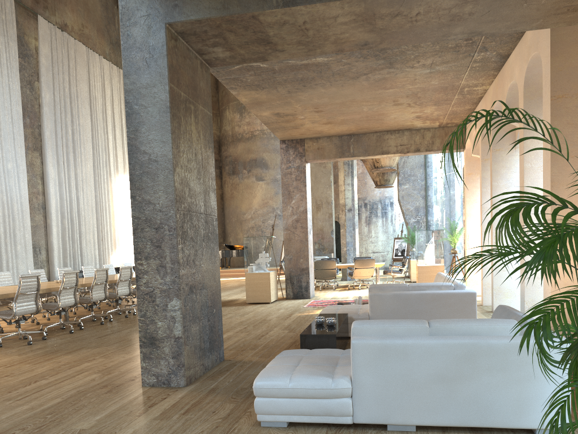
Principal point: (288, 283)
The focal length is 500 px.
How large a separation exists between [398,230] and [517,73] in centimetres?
1854

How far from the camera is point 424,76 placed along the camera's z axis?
7.76 meters

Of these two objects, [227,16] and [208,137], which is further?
[208,137]

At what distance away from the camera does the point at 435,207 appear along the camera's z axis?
139 feet

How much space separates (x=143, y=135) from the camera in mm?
4496

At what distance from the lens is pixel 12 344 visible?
7306 millimetres

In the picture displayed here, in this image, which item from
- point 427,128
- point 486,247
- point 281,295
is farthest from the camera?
point 281,295

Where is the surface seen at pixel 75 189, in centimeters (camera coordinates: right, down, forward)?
(-723, -323, 1684)

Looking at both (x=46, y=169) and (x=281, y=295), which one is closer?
(x=281, y=295)

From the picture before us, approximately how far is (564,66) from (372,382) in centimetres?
436

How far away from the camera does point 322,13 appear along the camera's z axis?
4293 mm

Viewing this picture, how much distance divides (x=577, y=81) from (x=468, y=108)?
4.63 metres

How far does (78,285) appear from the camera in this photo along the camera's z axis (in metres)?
8.74

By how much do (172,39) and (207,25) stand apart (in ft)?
1.14

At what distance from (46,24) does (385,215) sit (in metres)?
16.2

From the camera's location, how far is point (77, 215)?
16877 millimetres

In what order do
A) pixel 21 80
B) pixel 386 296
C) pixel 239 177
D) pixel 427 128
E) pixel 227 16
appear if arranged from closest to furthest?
pixel 227 16
pixel 386 296
pixel 427 128
pixel 21 80
pixel 239 177

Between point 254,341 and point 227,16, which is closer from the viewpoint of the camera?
point 227,16

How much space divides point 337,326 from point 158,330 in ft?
6.38

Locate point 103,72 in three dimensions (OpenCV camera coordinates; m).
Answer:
(-6.97, -7.97, 18.66)

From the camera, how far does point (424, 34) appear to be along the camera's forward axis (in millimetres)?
4819

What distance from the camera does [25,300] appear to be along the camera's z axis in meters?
7.32

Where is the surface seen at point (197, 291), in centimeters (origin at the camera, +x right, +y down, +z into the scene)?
(-91, 8, 494)
